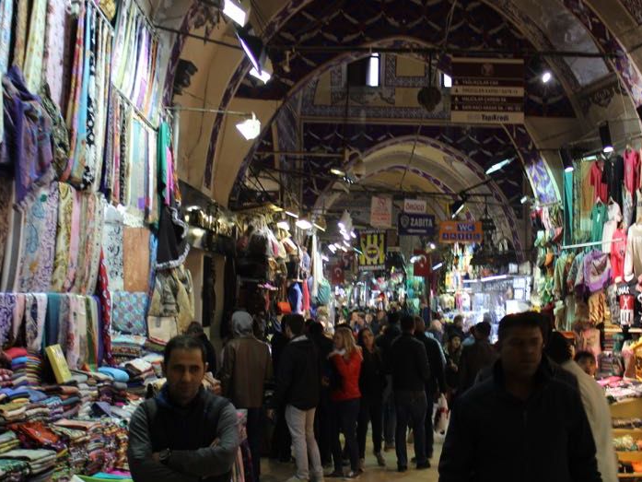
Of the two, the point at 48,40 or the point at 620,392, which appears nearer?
the point at 48,40

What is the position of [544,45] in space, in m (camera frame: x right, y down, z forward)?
(3.51, -3.07, 12.09)

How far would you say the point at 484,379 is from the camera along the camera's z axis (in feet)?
9.50

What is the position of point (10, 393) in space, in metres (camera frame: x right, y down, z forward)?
(-1.43, 0.70, 3.66)

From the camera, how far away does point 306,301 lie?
15.9 m

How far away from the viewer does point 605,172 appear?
11.1 m

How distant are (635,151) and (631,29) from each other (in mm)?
1664

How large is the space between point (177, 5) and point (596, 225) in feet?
23.4

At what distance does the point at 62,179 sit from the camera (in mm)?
4724

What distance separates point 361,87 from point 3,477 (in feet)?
52.8

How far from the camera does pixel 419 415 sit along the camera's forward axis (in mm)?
7754

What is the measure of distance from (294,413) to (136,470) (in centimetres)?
438

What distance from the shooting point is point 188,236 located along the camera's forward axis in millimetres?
8736

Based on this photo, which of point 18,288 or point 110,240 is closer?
point 18,288

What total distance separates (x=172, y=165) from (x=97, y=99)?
7.35ft

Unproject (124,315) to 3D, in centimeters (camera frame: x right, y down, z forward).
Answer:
(-154, 59, 621)

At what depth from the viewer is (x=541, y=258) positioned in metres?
14.3

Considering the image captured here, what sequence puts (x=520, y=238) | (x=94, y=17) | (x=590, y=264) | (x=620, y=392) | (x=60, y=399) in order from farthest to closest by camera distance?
1. (x=520, y=238)
2. (x=590, y=264)
3. (x=620, y=392)
4. (x=94, y=17)
5. (x=60, y=399)

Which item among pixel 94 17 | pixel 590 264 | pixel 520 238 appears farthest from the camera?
pixel 520 238

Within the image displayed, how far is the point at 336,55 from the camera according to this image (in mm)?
13446

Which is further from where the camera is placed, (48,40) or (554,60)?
(554,60)

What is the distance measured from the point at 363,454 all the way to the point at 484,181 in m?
11.6

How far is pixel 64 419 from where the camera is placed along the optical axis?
12.9ft
